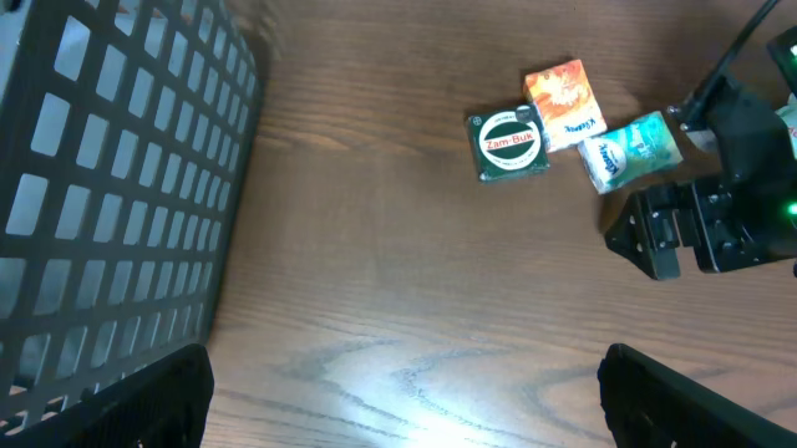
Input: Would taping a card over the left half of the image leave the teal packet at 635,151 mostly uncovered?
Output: yes
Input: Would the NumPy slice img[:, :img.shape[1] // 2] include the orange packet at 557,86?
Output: no
